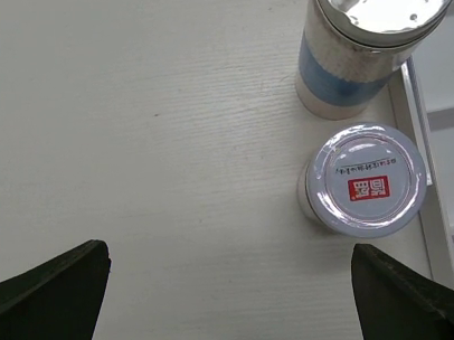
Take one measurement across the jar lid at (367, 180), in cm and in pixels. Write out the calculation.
Physical size ≈ 6.1 cm
Edges: (306, 180), (425, 180)
Size in pixels = 425 - 306 = 119 px
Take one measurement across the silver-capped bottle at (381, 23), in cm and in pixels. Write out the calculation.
Physical size ≈ 5.3 cm
Edges: (308, 10), (430, 32)
Size in pixels = sqrt((430 - 308)^2 + (32 - 10)^2) = 124 px
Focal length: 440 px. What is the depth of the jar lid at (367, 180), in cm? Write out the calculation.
Distance from the camera = focal length * physical size / size in pixels = 440 * 6.1 / 119 = 22.6 cm
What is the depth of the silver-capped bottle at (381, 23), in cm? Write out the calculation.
Distance from the camera = focal length * physical size / size in pixels = 440 * 5.3 / 124 = 18.8 cm
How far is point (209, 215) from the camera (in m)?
0.33
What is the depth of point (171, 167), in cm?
32.9
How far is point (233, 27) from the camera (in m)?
0.33
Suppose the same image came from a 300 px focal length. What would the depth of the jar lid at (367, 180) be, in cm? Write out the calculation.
Distance from the camera = focal length * physical size / size in pixels = 300 * 6.1 / 119 = 15.4 cm
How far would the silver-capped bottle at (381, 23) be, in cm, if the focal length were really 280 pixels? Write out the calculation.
Distance from the camera = focal length * physical size / size in pixels = 280 * 5.3 / 124 = 12.0 cm
